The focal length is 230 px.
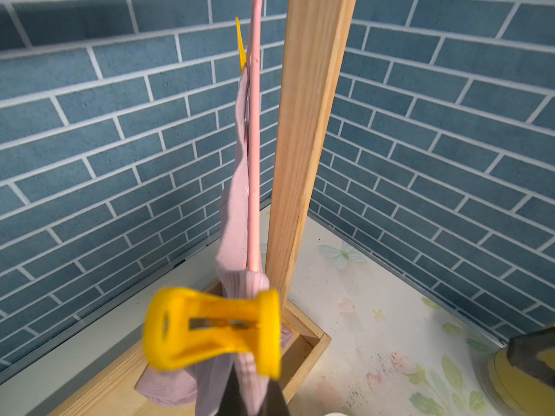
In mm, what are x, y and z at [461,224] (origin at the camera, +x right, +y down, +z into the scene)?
(367, 33, 515)

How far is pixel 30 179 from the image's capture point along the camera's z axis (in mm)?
282

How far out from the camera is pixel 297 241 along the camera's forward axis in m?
0.312

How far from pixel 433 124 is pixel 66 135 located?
0.602m

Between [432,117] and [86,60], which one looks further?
[432,117]

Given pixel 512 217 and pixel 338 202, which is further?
pixel 338 202

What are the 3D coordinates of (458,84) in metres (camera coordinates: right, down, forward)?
(0.291, -0.187, 0.430)

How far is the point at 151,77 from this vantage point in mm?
343

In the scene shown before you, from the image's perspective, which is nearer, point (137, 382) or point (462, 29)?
point (137, 382)

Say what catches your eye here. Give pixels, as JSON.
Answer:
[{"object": "pink hanger", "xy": [254, 144]}]

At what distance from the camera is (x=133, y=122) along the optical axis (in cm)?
35.1

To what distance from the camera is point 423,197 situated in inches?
21.36

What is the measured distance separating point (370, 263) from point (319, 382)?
30.5 cm

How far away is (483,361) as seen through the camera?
0.477 metres

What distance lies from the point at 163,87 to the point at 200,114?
0.084 m

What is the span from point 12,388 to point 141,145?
0.457 m

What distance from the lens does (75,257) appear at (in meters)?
0.375

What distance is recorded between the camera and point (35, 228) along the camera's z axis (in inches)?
12.16
